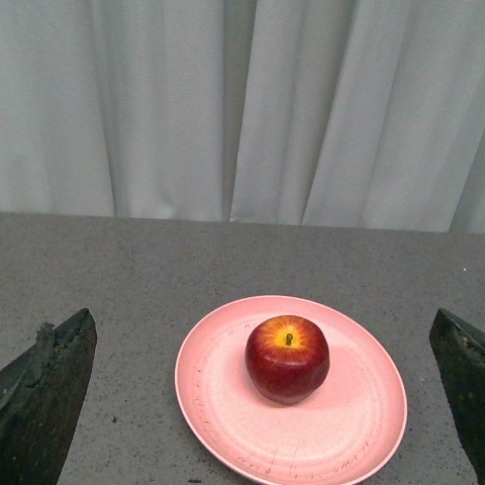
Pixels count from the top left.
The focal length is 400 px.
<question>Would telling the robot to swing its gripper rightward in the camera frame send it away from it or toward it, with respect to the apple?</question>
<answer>toward it</answer>
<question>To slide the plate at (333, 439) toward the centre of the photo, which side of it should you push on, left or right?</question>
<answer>right</answer>
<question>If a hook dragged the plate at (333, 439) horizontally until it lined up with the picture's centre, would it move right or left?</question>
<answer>left</answer>
